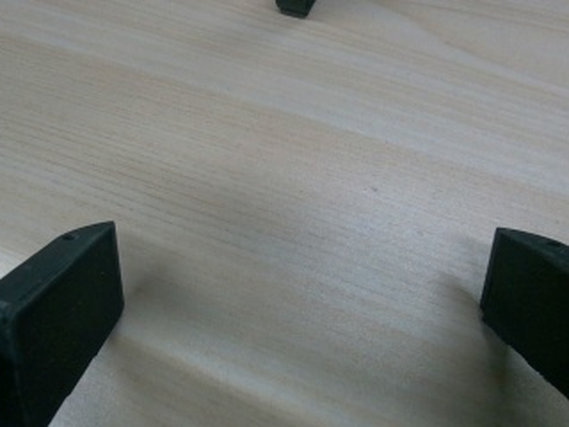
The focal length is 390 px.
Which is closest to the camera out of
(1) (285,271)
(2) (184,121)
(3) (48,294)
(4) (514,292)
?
(3) (48,294)

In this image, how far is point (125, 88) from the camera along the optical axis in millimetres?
130

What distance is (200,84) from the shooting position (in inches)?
5.22

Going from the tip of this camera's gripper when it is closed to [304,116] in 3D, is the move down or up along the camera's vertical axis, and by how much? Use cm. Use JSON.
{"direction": "up", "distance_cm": 3.8}

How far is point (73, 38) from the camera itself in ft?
0.46

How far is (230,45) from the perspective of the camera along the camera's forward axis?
14.2 centimetres

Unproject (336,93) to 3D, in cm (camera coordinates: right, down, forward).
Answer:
(1.8, -4.1, 13.3)

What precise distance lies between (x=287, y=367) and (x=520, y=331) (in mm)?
50

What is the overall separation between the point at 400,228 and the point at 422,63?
0.224 ft

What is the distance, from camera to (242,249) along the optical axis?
10.5 centimetres

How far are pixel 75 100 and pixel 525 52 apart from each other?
0.16m

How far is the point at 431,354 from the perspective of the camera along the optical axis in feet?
0.31

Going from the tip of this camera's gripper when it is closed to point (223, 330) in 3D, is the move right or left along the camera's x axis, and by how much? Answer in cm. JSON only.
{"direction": "left", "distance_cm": 1.8}

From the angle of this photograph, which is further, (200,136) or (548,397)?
(200,136)

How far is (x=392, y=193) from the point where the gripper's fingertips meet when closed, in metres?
0.03

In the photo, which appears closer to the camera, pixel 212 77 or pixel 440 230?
pixel 440 230

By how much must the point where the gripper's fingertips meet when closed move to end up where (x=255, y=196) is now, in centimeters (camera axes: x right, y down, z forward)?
(-1.2, -1.1, 0.1)

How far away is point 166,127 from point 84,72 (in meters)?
0.04

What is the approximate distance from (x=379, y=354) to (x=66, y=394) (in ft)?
0.22

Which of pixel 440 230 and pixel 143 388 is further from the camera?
pixel 440 230

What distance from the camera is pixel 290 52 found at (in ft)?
0.46

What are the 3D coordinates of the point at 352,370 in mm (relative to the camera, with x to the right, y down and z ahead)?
(16, 37, 93)

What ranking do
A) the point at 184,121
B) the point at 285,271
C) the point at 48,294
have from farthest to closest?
the point at 184,121 → the point at 285,271 → the point at 48,294

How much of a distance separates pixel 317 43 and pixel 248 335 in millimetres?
107

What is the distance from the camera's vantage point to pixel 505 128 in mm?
129

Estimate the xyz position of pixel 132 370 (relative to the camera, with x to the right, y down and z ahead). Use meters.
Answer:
(-0.036, 0.038, 0.090)

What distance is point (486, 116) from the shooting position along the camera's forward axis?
13.1 cm
